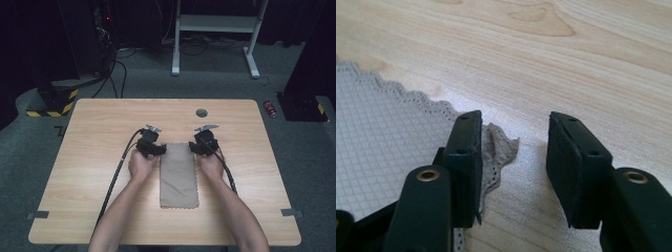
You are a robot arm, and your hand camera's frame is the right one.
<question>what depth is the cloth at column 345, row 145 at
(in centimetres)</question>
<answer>11.4 cm</answer>
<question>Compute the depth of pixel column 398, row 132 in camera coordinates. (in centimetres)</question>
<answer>11.6 cm</answer>
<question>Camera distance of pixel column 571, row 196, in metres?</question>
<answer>0.075 m</answer>
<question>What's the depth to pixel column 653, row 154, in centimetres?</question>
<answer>11.3 cm</answer>
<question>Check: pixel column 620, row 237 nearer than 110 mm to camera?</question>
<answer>yes</answer>
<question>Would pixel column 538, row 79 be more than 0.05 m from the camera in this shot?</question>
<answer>yes</answer>
